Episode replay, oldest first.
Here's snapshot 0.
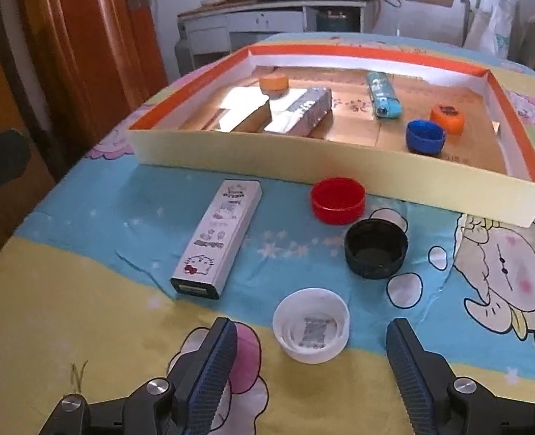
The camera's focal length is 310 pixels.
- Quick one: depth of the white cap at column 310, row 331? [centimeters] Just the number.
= 12.5
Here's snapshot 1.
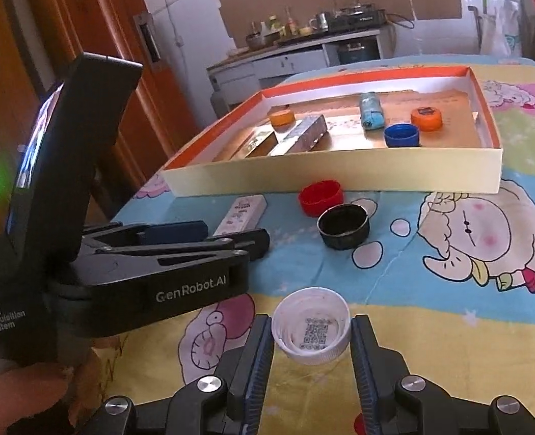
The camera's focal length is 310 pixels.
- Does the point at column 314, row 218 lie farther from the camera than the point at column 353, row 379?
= yes
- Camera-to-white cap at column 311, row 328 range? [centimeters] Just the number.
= 11.9
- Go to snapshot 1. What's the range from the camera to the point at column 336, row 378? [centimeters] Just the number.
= 11.7
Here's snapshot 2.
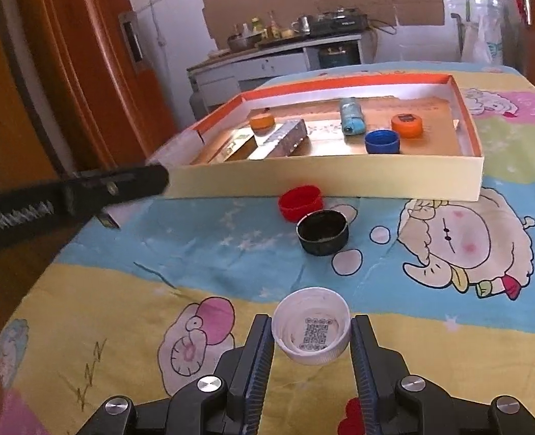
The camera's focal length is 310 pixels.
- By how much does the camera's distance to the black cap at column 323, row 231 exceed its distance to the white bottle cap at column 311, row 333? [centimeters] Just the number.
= 6.8
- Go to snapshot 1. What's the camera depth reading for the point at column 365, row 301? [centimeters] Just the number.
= 14.3
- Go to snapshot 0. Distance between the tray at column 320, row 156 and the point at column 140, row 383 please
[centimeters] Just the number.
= 15.1
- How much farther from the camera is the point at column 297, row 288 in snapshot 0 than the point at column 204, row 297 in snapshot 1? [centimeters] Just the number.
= 2.1
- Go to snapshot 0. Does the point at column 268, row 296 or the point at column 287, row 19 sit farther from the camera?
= point at column 287, row 19
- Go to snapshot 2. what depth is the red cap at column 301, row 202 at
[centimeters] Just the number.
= 22.2
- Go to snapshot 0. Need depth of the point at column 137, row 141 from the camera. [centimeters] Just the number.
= 23.0
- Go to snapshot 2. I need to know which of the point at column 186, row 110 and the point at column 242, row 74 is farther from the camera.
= point at column 186, row 110
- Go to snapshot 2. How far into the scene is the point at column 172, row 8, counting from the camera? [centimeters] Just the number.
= 226.3
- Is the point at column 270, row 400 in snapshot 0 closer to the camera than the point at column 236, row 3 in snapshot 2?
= yes
